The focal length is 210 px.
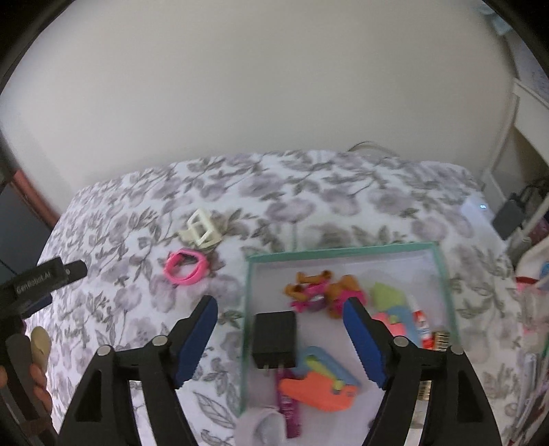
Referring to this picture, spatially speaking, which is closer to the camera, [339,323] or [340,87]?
[339,323]

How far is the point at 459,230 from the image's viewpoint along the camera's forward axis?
0.244 m

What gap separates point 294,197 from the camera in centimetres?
31.8

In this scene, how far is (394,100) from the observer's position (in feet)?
0.921

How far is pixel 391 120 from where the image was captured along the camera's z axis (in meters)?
0.316

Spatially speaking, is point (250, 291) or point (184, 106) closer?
point (250, 291)

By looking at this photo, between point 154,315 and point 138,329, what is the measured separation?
3.6cm

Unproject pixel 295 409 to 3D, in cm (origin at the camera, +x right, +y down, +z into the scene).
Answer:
(1.7, 16.3, 15.7)

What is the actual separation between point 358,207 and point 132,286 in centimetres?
36.9

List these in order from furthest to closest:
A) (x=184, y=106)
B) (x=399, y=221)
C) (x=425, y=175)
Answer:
(x=184, y=106), (x=425, y=175), (x=399, y=221)

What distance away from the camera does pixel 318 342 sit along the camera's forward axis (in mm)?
201

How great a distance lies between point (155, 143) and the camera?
1.383 feet

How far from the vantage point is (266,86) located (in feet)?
1.011

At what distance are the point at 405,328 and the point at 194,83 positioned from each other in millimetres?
506

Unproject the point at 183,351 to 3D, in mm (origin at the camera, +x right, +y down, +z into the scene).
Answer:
(-36, 42, 66)

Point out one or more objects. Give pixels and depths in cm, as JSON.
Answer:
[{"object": "off-white wall", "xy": [257, 85], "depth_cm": 30.7}, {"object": "floral bedspread", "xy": [308, 202], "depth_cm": 30.8}]

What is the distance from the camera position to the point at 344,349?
19.2 centimetres

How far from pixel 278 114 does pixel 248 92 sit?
0.073 metres
